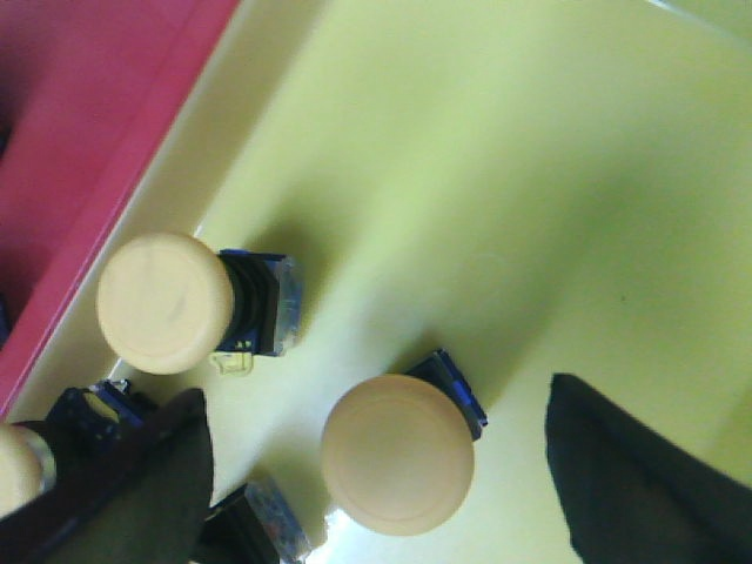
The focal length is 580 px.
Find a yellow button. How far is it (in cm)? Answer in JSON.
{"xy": [397, 461], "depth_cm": 14.2}
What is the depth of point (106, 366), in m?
0.24
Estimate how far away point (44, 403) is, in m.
0.23
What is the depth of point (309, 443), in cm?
22.5
